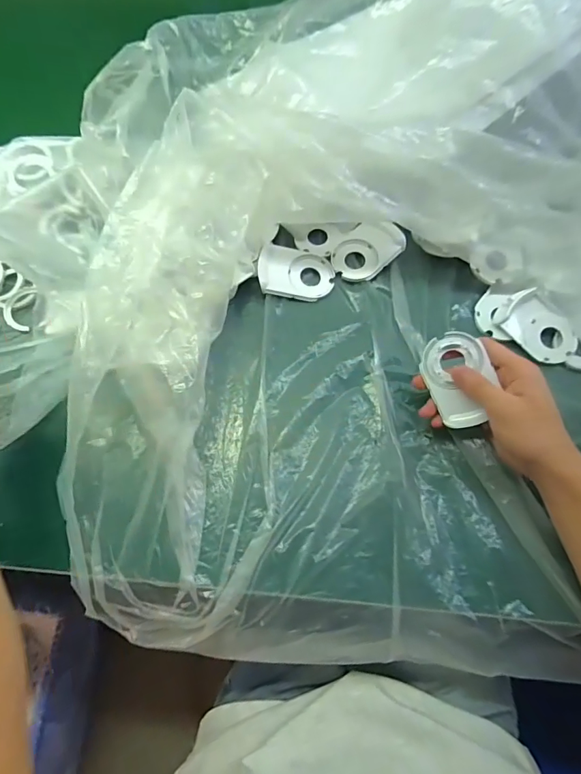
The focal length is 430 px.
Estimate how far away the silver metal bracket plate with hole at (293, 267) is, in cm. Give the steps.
Endpoints: (257, 266), (333, 281)
True span ≈ 8.6 cm
Apparent span = √((333 - 257)² + (281 - 266)²) = 77 px
Distance from the camera = focal length × true span / apparent span = 430 × 8.6 / 77 = 48.0 cm
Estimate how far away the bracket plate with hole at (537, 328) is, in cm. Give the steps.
Endpoints: (510, 302), (580, 368)
True span ≈ 10.0 cm
Apparent span = √((580 - 510)² + (368 - 302)²) = 96 px
Distance from the camera = focal length × true span / apparent span = 430 × 10.0 / 96 = 44.8 cm
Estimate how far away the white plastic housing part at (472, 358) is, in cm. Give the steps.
Endpoints: (441, 336), (481, 424)
True span ≈ 8.6 cm
Apparent span = √((481 - 441)² + (424 - 336)²) = 97 px
Distance from the camera = focal length × true span / apparent span = 430 × 8.6 / 97 = 38.1 cm
